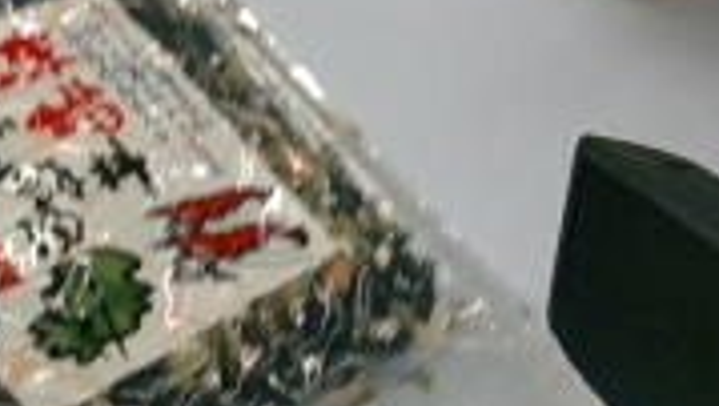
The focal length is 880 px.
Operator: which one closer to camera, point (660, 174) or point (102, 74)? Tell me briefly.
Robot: Going with point (660, 174).
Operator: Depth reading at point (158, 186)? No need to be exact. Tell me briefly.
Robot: Depth: 0.24 m.
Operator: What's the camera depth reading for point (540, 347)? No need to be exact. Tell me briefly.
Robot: Somewhere near 0.26 m.
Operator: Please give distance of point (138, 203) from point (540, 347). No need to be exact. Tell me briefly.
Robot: About 0.12 m apart.
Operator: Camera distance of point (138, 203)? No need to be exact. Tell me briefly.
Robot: Its depth is about 0.23 m.
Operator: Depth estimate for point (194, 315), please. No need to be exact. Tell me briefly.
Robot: It's 0.22 m away.
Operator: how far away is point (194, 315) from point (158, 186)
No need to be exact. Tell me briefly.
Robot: That's roughly 0.04 m.
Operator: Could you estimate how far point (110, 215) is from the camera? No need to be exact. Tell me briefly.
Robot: 0.22 m.
